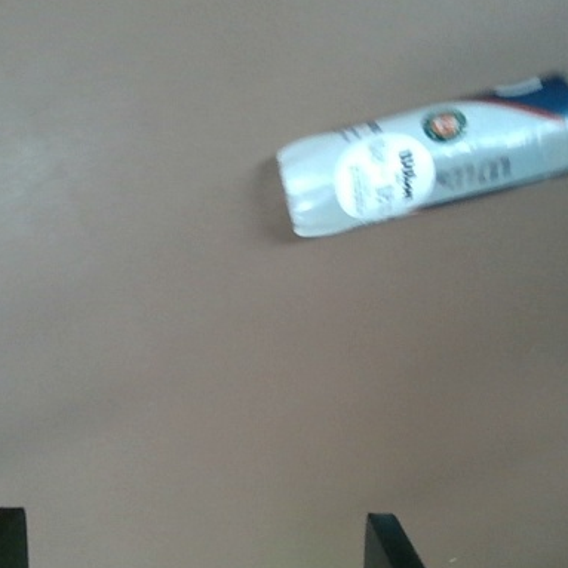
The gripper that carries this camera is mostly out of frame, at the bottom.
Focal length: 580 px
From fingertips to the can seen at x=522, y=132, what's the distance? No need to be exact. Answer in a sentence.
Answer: The distance separating the can seen at x=522, y=132 from the fingertips is 0.37 meters.
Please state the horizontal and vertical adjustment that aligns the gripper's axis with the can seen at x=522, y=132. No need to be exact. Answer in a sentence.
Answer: The in-plane displacement from the gripper axis to the can seen at x=522, y=132 amounts to 0.21 meters to the right and 0.18 meters up.
